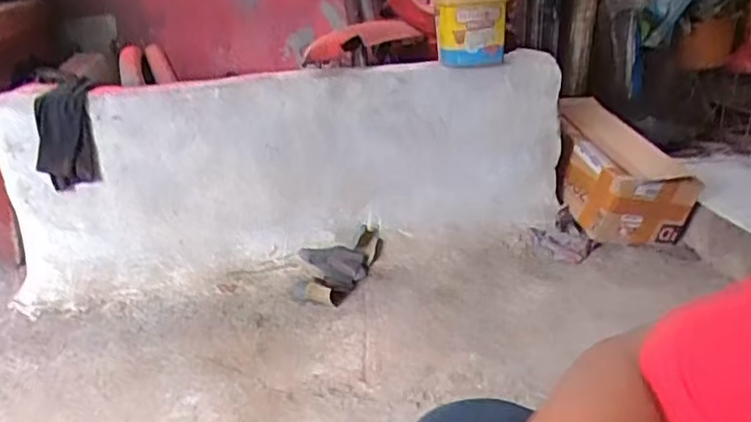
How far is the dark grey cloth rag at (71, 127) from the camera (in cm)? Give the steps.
Edges: (64, 81), (69, 189)
Physical size ≈ 22.8 cm
Apparent size = √((69 - 64)² + (189 - 81)²) = 108 px
Focal length ≈ 650 px
Distance = focal length × physical size / apparent size = 650 × 22.8 / 108 = 137.2 cm
